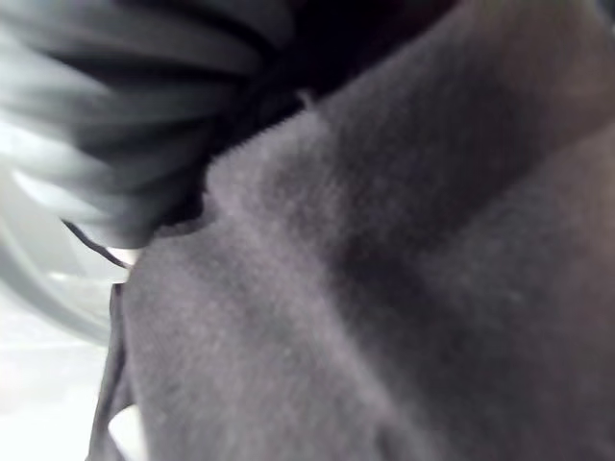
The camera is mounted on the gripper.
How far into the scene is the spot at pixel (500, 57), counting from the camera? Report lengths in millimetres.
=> 56
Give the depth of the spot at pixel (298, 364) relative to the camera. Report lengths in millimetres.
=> 62
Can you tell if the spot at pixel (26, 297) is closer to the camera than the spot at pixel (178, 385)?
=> no
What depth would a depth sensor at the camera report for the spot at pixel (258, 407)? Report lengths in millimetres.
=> 63
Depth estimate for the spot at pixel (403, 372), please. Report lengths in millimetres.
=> 53
